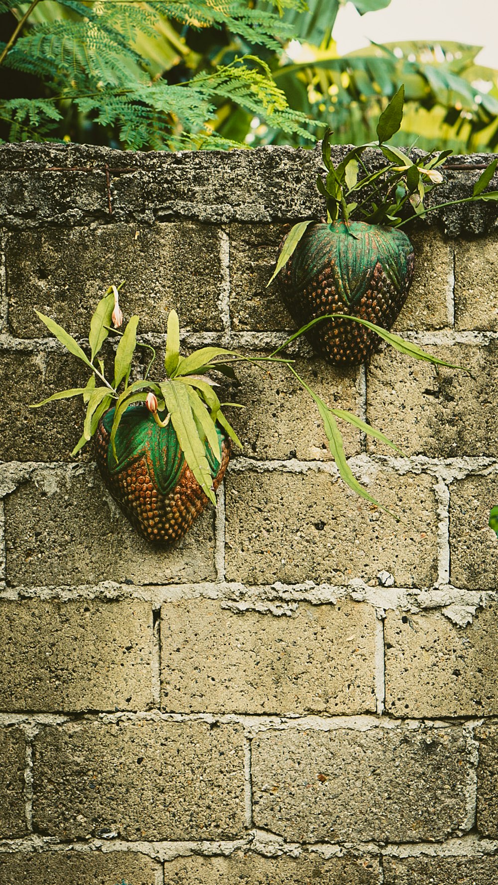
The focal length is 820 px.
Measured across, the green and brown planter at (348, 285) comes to 25 cm.
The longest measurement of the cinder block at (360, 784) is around 40 cm.
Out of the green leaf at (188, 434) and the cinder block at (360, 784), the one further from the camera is the cinder block.
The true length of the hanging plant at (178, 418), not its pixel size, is 74 cm.
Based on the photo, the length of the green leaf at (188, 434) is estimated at 21 cm.
